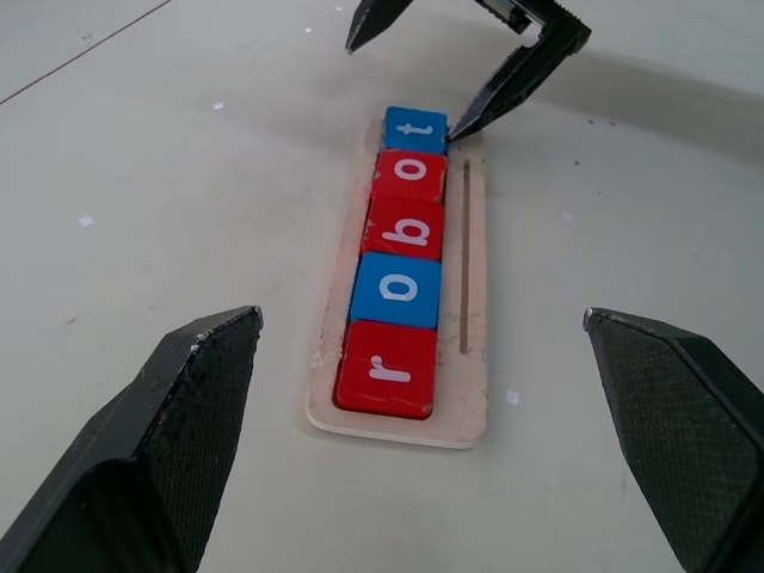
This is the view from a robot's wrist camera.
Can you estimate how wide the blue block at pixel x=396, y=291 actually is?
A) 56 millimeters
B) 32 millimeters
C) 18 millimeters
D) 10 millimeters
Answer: B) 32 millimeters
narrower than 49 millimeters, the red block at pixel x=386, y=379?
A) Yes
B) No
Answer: A) Yes
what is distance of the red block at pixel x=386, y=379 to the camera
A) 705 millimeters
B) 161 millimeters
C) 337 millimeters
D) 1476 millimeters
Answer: B) 161 millimeters
